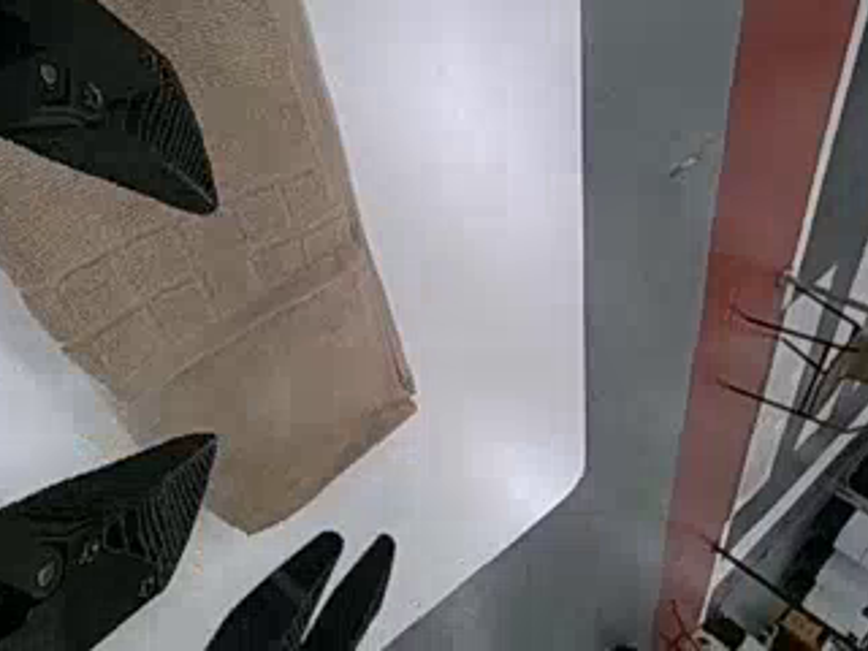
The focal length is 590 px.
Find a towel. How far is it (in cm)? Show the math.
Position in the image: (218, 313)
Edge pixels: (74, 359), (339, 144)
Span in pixels = √((339 − 74)² + (359 − 144)²) = 341 px
Physical span ≈ 17.3 cm
Depth = focal length × physical span ÷ span in pixels = 590 × 17.3 ÷ 341 = 29.9 cm
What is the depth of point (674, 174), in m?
2.033
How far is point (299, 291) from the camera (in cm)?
34.6
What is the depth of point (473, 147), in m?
0.399
